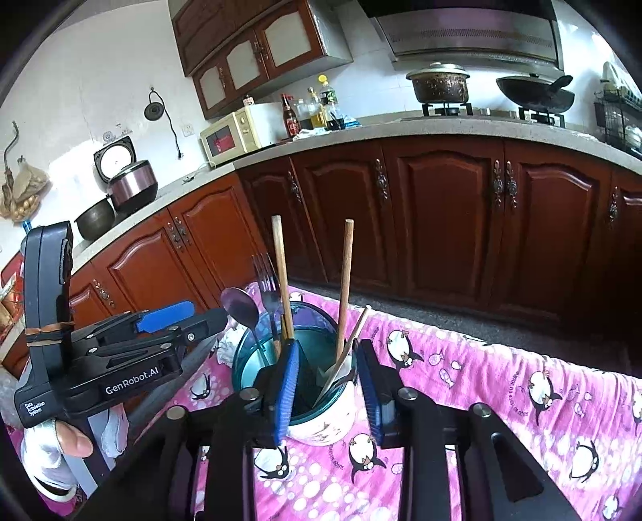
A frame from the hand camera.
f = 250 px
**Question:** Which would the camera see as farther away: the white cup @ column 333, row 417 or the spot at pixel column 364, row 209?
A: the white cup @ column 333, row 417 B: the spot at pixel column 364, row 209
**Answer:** B

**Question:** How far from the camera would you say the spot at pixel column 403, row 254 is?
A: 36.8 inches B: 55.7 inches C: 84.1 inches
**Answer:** A

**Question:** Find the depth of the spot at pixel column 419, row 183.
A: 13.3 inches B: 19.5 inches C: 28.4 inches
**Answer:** C

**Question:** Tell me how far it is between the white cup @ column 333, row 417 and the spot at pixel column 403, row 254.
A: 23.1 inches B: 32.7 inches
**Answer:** B

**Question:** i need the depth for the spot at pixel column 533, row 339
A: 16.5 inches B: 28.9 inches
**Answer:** B

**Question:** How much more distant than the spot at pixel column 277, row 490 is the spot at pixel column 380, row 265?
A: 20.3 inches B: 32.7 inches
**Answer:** B

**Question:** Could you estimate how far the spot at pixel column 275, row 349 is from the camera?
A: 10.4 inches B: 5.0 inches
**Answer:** A

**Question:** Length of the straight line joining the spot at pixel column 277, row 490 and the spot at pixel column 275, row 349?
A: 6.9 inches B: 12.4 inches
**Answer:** A

